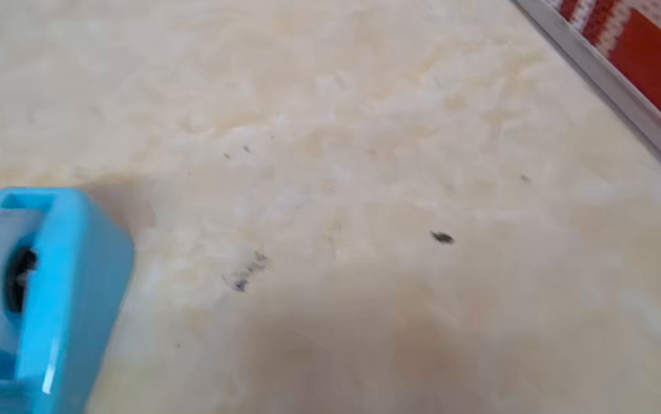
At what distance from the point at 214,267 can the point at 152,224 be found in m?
0.041

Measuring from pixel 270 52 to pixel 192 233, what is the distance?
0.450ft

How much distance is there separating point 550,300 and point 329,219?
0.324 ft

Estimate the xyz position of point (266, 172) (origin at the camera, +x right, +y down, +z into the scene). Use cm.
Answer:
(-3.5, -1.6, 22.5)

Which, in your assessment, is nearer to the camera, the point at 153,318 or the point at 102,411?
the point at 102,411

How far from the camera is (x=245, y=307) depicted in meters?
0.184

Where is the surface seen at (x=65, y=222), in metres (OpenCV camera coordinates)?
(-0.105, 0.006, 0.160)

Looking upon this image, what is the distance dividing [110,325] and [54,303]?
3.1 cm

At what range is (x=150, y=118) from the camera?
9.91 inches

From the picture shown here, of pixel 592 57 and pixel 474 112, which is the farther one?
pixel 592 57

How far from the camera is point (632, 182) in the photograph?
226 mm

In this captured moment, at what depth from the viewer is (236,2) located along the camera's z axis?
0.323 metres

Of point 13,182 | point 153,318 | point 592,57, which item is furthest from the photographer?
point 592,57

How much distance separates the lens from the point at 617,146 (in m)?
0.241

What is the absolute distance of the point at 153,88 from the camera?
269 mm

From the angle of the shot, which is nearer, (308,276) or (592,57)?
(308,276)

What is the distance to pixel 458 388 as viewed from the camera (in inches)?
6.57

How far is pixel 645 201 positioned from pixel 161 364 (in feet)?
0.761

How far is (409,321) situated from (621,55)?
0.776ft

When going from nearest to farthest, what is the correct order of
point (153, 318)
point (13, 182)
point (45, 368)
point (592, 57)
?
point (45, 368) → point (153, 318) → point (13, 182) → point (592, 57)

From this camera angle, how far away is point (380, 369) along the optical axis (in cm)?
17.0

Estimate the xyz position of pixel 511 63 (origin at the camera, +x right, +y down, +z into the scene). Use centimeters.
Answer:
(10.9, -8.2, 27.8)

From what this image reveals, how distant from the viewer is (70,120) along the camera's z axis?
0.833 feet
